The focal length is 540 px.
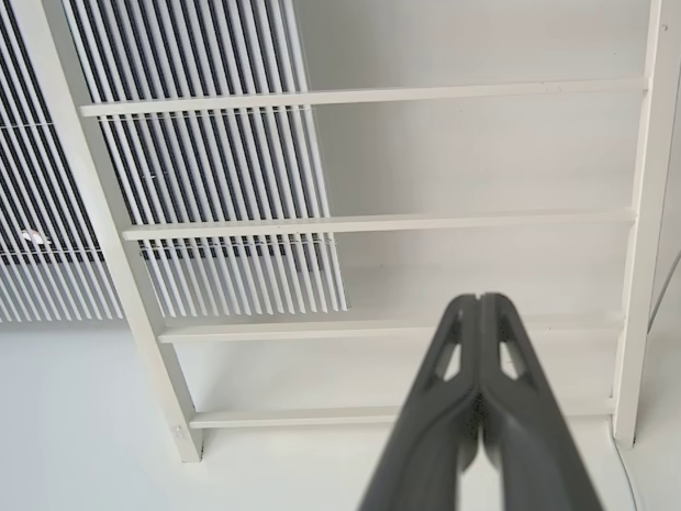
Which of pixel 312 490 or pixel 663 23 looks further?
pixel 312 490

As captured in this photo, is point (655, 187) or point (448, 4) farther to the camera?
point (448, 4)

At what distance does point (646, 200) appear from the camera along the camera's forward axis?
2.355 ft

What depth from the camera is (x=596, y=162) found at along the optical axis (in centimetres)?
95.5

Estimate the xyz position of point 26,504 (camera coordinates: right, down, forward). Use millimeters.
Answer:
(-614, 497, 1193)

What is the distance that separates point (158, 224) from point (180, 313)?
0.643 feet

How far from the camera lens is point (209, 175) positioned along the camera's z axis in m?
0.918

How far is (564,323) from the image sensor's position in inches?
33.09

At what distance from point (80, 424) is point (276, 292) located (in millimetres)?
546

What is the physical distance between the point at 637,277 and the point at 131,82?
0.827 meters

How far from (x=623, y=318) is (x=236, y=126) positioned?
689 millimetres

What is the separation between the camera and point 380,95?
0.763 m

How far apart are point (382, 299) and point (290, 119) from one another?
17.39 inches

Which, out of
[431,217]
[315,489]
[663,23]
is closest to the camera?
[663,23]

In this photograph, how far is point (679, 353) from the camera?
0.937m

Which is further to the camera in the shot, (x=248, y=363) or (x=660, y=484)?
(x=248, y=363)

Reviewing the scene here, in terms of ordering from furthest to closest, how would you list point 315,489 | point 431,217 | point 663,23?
point 315,489 > point 431,217 > point 663,23

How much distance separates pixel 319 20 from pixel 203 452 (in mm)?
851

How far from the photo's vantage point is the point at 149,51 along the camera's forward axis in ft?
2.792

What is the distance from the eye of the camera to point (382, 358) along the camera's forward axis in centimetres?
109.1

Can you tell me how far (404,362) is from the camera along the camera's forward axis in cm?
107.4

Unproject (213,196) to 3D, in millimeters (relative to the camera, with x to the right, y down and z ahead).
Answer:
(-195, -97, 935)

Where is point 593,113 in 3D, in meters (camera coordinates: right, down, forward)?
(0.467, -0.267, 0.921)
